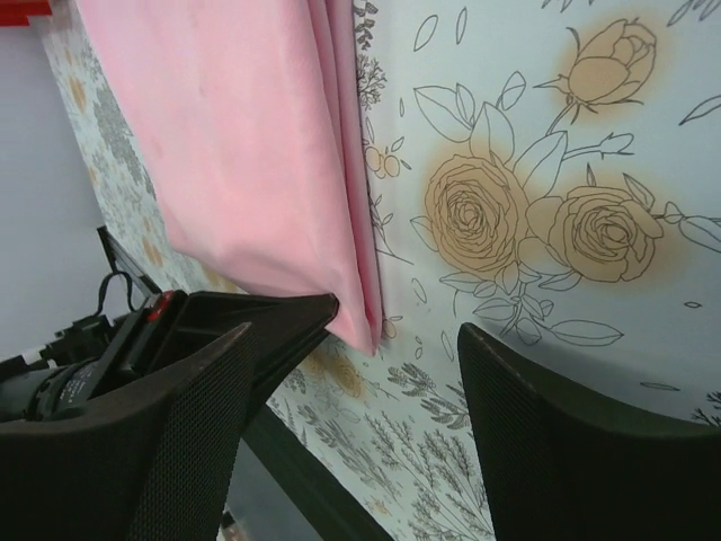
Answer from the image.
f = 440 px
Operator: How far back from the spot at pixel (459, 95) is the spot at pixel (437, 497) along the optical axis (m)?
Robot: about 0.092 metres
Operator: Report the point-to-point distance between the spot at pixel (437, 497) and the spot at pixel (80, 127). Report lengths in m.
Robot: about 0.665 metres
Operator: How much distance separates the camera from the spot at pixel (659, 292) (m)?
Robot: about 0.107 metres
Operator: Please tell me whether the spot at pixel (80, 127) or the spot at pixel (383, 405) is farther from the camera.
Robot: the spot at pixel (80, 127)
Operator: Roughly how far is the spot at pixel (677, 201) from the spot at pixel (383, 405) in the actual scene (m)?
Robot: about 0.169 metres
